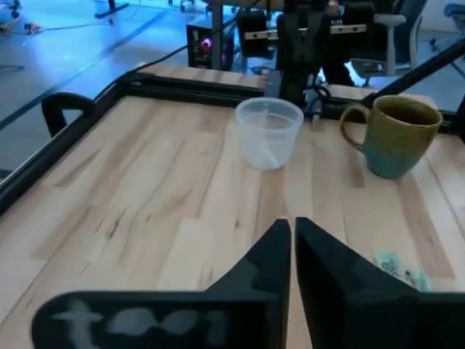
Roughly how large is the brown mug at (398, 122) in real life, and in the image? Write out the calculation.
Actual size ≈ 12.8 cm
Endpoints: (361, 152), (425, 101)
Size in pixels = √((425 − 361)² + (152 − 101)²) = 82 px
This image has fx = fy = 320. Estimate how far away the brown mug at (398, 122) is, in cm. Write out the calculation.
Distance = focal length × actual size ÷ size in pixels = 320 × 12.8 ÷ 82 = 50.0 cm
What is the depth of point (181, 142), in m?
0.555
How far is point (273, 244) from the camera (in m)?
0.082
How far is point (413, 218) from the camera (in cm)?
46.0
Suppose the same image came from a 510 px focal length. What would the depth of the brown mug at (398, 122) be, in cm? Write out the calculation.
Distance = focal length × actual size ÷ size in pixels = 510 × 12.8 ÷ 82 = 79.6 cm
